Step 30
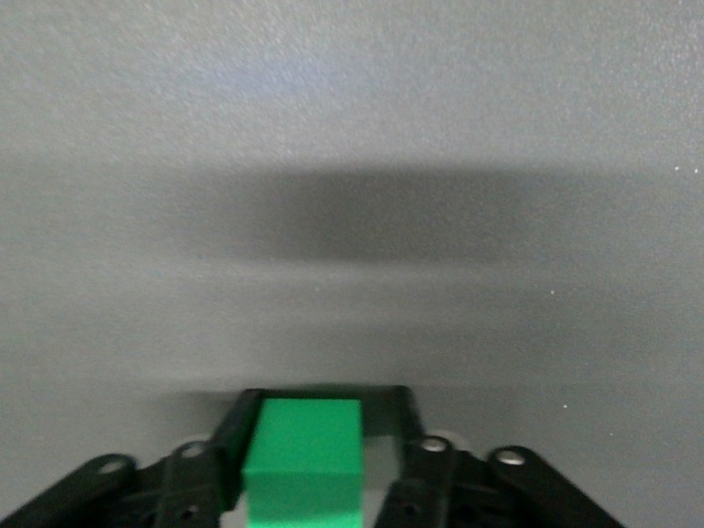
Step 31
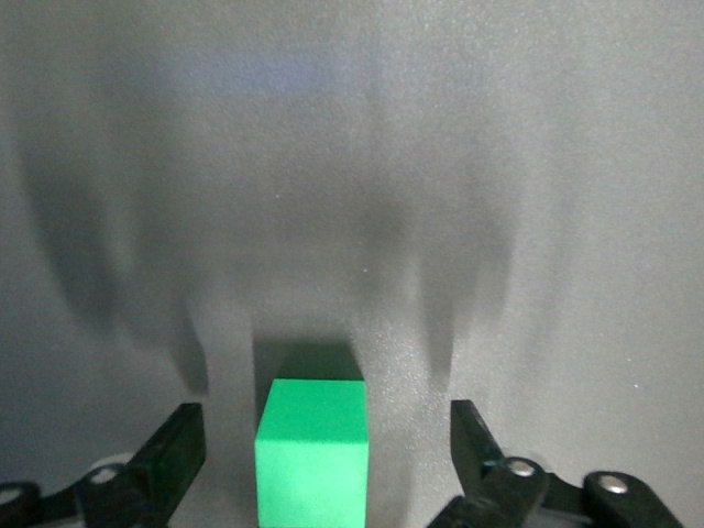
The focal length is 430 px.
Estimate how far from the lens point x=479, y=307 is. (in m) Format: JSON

{"value_m": 0.150}

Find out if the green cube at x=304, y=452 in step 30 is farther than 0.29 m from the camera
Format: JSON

{"value": false}

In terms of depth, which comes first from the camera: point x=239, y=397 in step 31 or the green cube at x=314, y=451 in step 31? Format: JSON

{"value": "green cube at x=314, y=451 in step 31"}

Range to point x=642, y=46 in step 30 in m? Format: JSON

{"value_m": 0.113}

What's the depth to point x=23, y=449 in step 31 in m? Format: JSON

{"value_m": 0.169}

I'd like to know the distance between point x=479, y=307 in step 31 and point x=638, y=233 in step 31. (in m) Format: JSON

{"value_m": 0.058}

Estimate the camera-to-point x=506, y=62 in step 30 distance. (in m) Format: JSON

{"value_m": 0.113}

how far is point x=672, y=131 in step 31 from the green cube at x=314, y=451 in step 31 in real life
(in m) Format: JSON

{"value_m": 0.147}

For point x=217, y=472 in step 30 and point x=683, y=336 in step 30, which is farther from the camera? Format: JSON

{"value": "point x=683, y=336 in step 30"}

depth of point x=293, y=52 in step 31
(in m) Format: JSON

{"value_m": 0.124}

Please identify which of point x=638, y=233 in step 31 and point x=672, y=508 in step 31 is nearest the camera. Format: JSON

{"value": "point x=638, y=233 in step 31"}

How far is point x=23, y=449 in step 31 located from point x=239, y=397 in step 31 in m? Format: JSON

{"value_m": 0.091}

